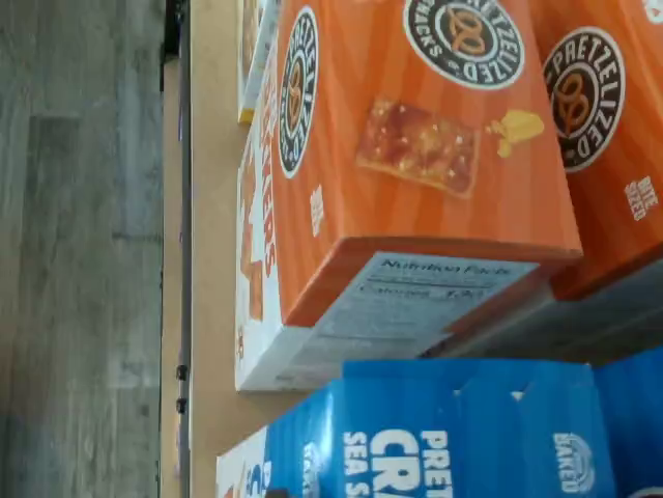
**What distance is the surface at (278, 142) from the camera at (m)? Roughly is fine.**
0.24 m.

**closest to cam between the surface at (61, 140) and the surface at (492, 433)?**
The surface at (492, 433).

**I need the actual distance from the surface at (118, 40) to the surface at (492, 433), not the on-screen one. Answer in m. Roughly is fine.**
1.27 m.

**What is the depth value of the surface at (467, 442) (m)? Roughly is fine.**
0.15 m.

